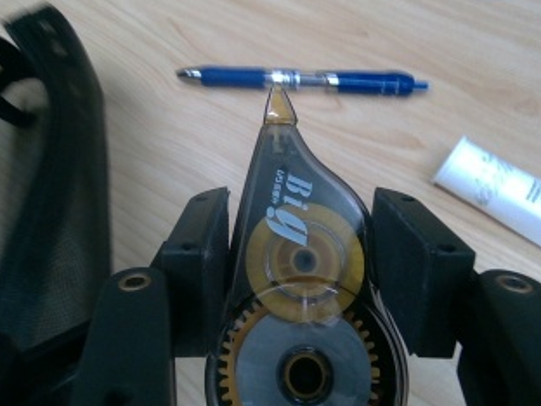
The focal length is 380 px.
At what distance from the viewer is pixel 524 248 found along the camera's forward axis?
17.8cm

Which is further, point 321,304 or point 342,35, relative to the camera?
point 342,35

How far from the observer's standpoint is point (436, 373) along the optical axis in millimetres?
153

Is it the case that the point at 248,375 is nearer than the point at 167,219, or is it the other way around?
the point at 248,375

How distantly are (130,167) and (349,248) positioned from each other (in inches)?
5.92

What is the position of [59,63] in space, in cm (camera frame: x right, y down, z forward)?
(-9.3, -6.2, 16.3)

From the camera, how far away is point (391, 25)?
0.252m

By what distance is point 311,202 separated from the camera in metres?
0.095

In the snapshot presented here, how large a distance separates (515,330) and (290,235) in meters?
0.048

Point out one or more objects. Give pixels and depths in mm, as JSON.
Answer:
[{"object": "correction tape", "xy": [299, 281], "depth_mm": 87}]

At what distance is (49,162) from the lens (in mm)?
144

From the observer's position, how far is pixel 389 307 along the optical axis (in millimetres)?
91

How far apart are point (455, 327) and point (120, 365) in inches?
2.48

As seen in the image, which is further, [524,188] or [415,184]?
[415,184]

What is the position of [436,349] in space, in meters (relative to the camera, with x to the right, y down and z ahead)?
(0.034, 0.030, 0.078)

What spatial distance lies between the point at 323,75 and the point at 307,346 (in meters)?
0.174

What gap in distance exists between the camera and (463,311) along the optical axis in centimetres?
7.3

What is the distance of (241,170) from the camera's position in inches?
7.91
